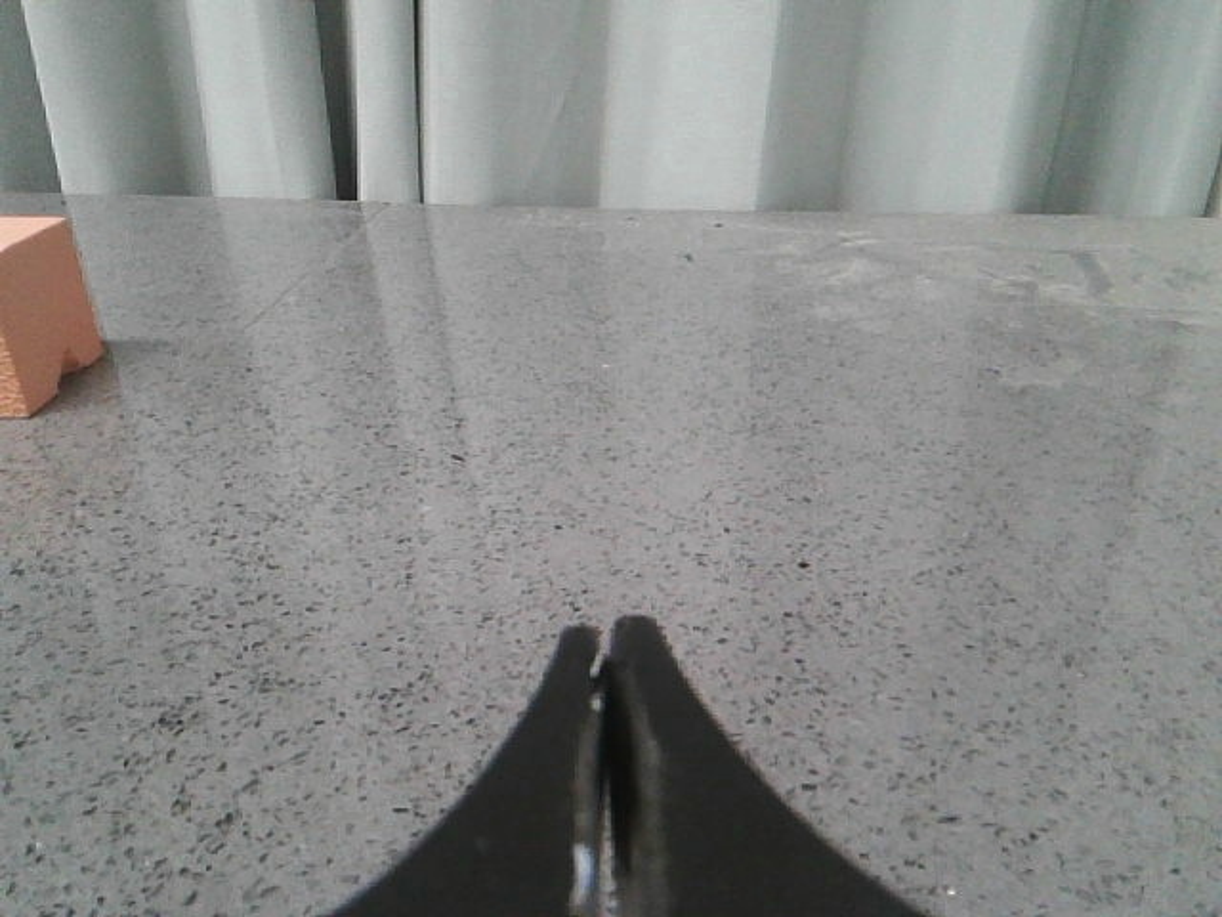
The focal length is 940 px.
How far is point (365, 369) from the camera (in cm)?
39.9
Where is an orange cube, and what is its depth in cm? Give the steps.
Position in the image: (48, 325)
Endpoints: (51, 218), (51, 398)
Apparent size = 398 - 218 = 180 px
Physical size ≈ 7.0 cm
Depth = focal length · physical size / apparent size = 940 · 7.0 / 180 = 36.6 cm
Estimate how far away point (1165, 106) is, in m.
0.609
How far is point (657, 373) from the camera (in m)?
0.398
